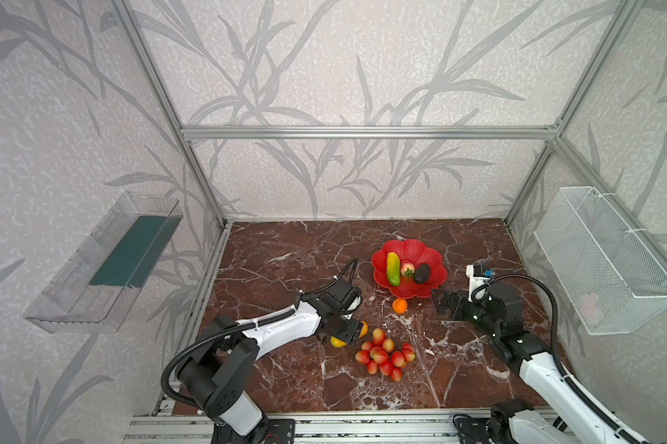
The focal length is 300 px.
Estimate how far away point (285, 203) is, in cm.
122.0
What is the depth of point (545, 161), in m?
1.035
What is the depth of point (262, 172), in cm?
110.5
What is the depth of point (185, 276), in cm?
102.8
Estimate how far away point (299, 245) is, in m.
1.159
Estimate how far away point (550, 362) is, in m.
0.550
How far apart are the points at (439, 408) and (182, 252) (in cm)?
92.2
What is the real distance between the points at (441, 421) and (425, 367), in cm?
13.8
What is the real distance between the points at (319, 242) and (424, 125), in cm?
55.5
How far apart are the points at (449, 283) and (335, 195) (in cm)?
54.0
